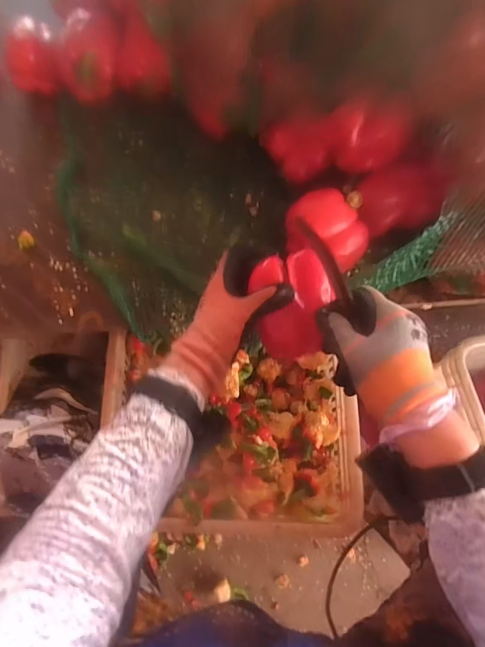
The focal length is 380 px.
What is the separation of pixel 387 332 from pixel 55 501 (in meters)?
0.303

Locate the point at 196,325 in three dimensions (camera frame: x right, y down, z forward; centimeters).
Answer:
(-4.8, 0.4, 38.6)

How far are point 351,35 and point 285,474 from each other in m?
0.546

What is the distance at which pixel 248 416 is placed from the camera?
564mm

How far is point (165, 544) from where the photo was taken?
2.226 ft

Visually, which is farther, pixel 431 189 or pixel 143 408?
pixel 431 189

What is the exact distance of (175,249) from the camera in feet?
1.758

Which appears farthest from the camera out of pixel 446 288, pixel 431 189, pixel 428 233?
pixel 446 288

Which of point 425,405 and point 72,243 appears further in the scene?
point 72,243

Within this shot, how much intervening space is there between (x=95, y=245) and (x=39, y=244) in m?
0.082

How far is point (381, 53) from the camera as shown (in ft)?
1.644

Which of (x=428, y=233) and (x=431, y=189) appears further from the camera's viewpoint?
(x=431, y=189)

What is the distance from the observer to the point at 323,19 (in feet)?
1.685

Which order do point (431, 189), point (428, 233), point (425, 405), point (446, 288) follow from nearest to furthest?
point (425, 405) < point (428, 233) < point (431, 189) < point (446, 288)

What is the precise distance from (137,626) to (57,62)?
72.6 cm

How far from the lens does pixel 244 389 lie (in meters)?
0.608

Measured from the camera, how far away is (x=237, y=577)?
685 mm

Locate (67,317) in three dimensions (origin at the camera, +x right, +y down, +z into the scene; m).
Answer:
(-0.229, -0.006, 0.485)

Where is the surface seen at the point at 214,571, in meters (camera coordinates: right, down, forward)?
(-0.055, 0.485, 0.692)

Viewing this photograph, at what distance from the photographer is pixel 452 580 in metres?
0.294

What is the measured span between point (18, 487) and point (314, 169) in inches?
20.63

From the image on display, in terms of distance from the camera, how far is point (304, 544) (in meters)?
0.705

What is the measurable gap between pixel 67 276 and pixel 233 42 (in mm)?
364
